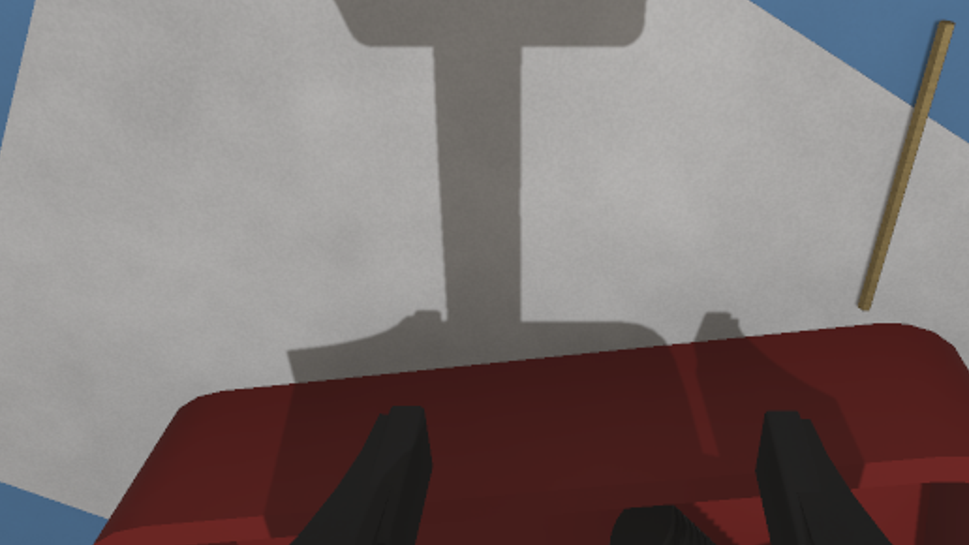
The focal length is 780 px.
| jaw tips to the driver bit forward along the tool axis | 4.4 centimeters |
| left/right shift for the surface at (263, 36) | Left by 6.4 centimeters |
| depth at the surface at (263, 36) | 14.9 centimeters |
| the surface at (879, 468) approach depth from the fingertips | 0.6 centimeters |
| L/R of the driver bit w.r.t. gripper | Right |
